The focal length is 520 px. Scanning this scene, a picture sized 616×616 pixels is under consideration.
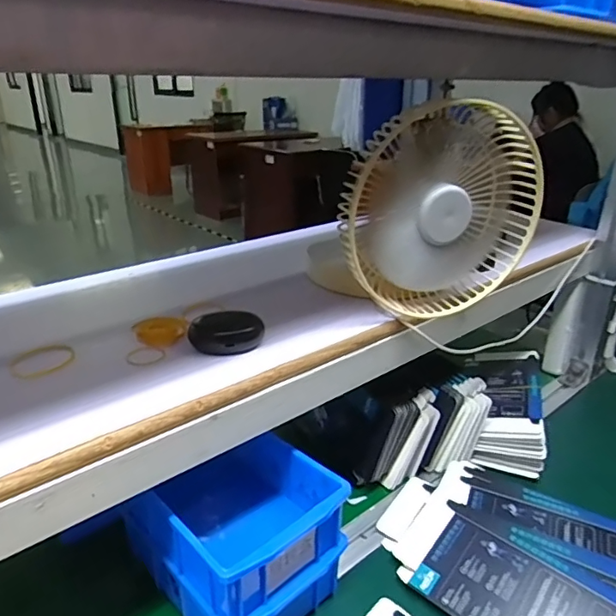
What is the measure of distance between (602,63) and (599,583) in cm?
64.5

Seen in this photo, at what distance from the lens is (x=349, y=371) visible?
505 mm

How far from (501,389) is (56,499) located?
604mm

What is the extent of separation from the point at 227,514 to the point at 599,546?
0.372 meters

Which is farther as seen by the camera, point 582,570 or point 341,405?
point 341,405

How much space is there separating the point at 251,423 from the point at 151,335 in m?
0.121

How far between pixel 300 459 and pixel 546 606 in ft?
0.825

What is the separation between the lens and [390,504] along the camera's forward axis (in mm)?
599

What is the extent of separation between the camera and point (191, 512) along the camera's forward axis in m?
0.491

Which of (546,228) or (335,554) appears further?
(546,228)

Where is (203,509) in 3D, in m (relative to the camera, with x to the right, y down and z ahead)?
(-0.100, 0.193, 0.498)

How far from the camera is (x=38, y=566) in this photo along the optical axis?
1.748ft

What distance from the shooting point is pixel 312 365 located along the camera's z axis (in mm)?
446

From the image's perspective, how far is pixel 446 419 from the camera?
625 mm

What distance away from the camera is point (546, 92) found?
86.59 inches

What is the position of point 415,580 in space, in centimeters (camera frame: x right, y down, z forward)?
(10.2, 25.8, 49.3)

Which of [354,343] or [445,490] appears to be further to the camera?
[445,490]

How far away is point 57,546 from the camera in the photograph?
1.778ft

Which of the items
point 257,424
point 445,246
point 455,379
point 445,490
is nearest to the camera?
point 257,424

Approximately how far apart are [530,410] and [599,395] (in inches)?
7.83

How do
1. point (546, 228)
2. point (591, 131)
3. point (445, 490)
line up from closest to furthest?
point (445, 490) → point (546, 228) → point (591, 131)

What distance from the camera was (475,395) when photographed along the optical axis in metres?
0.638

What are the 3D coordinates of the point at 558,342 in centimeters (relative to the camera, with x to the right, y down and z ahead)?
(40.7, 5.6, 84.4)
